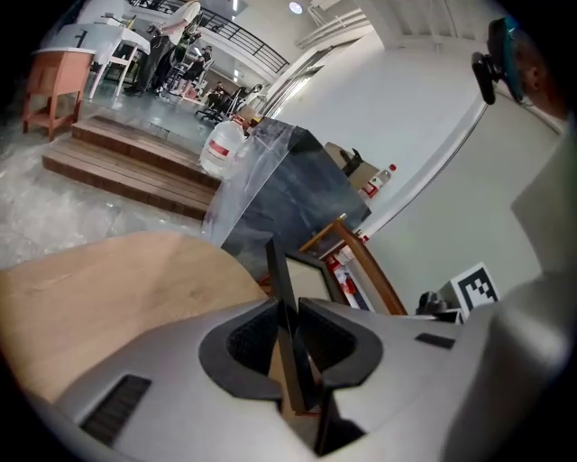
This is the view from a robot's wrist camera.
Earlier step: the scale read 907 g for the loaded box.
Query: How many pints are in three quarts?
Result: There are six pints in three quarts.
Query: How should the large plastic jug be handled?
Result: Grip it firmly, keep upright.
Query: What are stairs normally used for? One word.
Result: Climbing
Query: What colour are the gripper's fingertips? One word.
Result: Black
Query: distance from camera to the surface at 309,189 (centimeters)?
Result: 37.7 centimetres
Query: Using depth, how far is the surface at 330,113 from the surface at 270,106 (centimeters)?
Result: 379.8 centimetres
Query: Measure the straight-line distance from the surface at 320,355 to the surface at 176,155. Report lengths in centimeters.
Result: 143.5 centimetres
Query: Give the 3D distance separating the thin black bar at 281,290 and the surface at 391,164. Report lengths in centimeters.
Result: 71.3 centimetres
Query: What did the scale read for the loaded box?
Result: The scale read 907 g.
